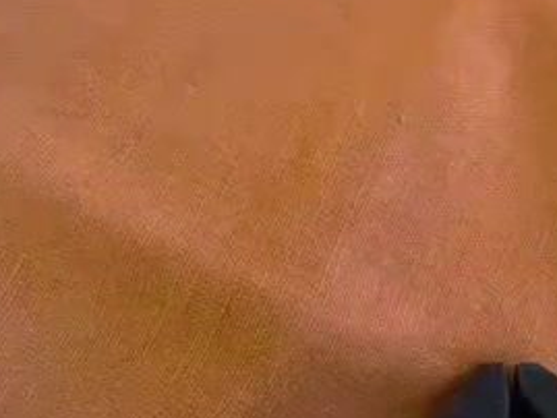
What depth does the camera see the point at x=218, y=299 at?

That's 9.7 cm.

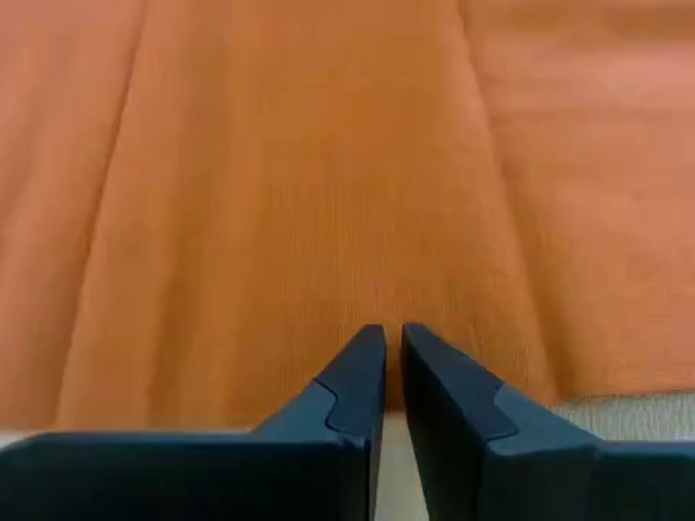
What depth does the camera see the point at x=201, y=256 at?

That's 12.7 cm.

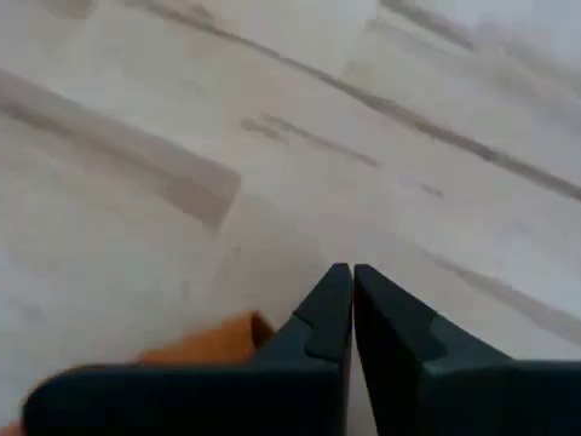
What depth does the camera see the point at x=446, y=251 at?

That's 12.2 cm.

